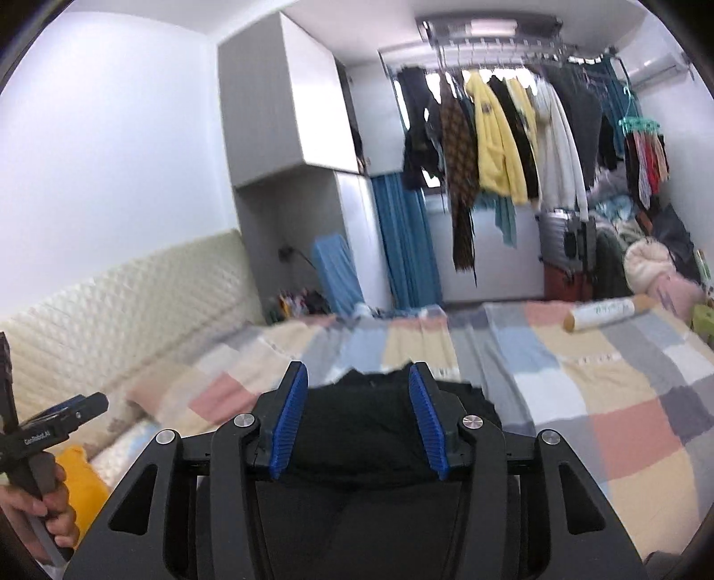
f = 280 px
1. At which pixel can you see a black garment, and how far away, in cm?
(357, 428), 41.1 cm
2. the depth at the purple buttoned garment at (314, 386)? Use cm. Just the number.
not in view
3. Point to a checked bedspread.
(580, 392)
